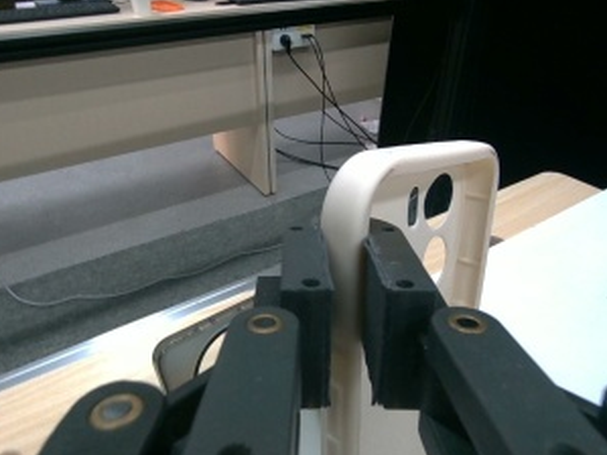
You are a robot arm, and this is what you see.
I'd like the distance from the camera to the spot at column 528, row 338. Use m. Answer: Its depth is about 0.390m.
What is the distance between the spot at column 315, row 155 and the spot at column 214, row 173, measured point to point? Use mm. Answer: Just about 513mm.
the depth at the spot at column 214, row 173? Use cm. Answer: I'd say 207.7cm.
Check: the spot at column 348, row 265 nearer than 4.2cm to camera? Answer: No
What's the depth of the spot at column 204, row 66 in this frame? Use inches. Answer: Depth: 58.7in.
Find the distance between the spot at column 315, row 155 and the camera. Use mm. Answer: Roughly 2215mm from the viewpoint.
